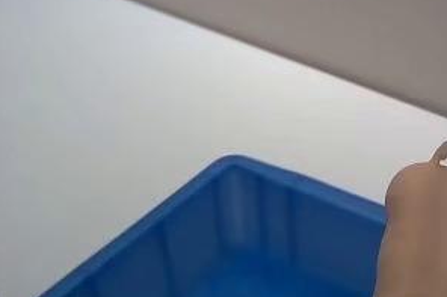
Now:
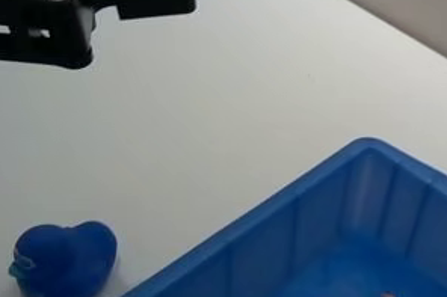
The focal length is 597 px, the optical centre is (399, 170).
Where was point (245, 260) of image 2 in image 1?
[115, 290]
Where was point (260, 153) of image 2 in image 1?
[145, 193]
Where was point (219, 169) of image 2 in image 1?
[104, 216]
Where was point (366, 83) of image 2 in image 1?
[247, 110]
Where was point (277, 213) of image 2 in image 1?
[139, 239]
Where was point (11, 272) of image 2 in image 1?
out of view
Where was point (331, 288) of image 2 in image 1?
out of view
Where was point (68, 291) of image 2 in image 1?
out of view
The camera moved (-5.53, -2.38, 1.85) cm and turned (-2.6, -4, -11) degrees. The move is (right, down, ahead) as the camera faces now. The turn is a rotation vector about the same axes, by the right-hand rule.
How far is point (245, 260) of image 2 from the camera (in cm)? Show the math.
Same point in image 1: (115, 290)
Lens distortion: small
Without the rotation = (115, 290) rotated by (2.6, 4, 11) degrees = (152, 209)
Shift in x = 152 - 245 = -93 px
Pixels from centre = 152 - 399 = -247 px
Depth = (focal length * move right - pixels from centre * move ahead) / shift = (597 * (-5.53) - (-247) * 1.85) / (-93) = (-3301.41 - (-456.95)) / (-93) = -2844.46 / (-93) = 30.6 cm
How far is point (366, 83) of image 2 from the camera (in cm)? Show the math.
Same point in image 1: (247, 110)
Lens distortion: small
Without the rotation = (247, 110) rotated by (2.6, 4, 11) degrees = (306, 60)
Shift in x = 306 - 366 = -60 px
Pixels from centre = 306 - 399 = -93 px
Depth = (focal length * move right - pixels from centre * move ahead) / shift = (597 * (-5.53) - (-93) * 1.85) / (-60) = (-3301.41 - (-172.05)) / (-60) = -3129.36 / (-60) = 52.2 cm
